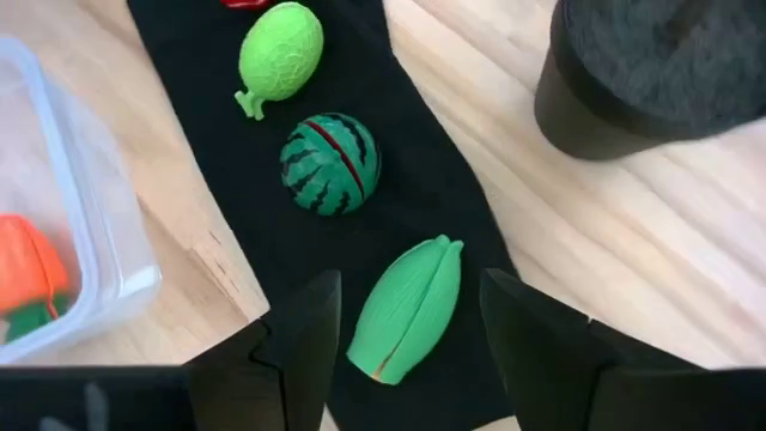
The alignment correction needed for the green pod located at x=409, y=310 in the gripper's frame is 6 millimetres right and 70 millimetres down.
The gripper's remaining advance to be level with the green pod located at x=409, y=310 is 93 millimetres.
